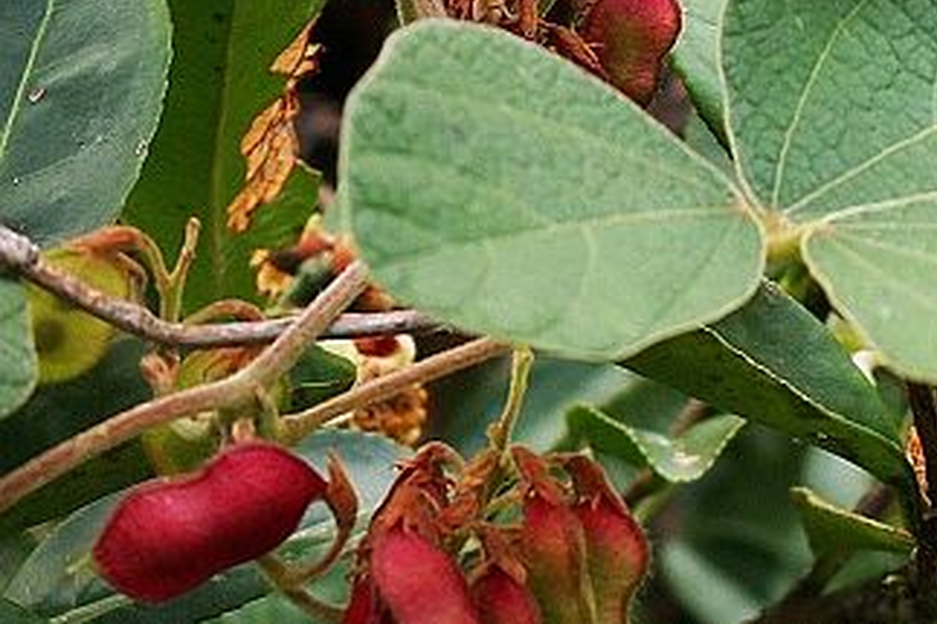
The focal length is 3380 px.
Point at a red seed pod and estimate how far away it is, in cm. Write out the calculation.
Pixel: (204, 520)
Edge pixels: (100, 570), (314, 471)
Apparent size = √((314 − 100)² + (570 − 471)²) = 236 px
Actual size ≈ 2.5 cm
Depth = focal length × actual size / apparent size = 3380 × 2.5 / 236 = 35.8 cm
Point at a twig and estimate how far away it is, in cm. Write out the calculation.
Pixel: (932, 494)
Edge pixels: (932, 387), (932, 619)
Apparent size = 619 − 387 = 232 px
Actual size ≈ 3.1 cm
Depth = focal length × actual size / apparent size = 3380 × 3.1 / 232 = 45.2 cm
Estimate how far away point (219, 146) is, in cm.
48.8
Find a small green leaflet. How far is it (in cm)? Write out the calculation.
Pixel: (535, 198)
Edge pixels: (349, 108), (744, 300)
Apparent size = √((744 − 349)² + (300 − 108)²) = 439 px
Actual size ≈ 4.3 cm
Depth = focal length × actual size / apparent size = 3380 × 4.3 / 439 = 33.1 cm
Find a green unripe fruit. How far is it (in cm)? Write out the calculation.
Pixel: (71, 323)
Edge pixels: (50, 381), (97, 256)
Apparent size = √((97 − 50)² + (381 − 256)²) = 134 px
Actual size ≈ 1.6 cm
Depth = focal length × actual size / apparent size = 3380 × 1.6 / 134 = 40.4 cm
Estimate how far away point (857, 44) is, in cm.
39.4
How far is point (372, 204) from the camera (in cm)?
32.4
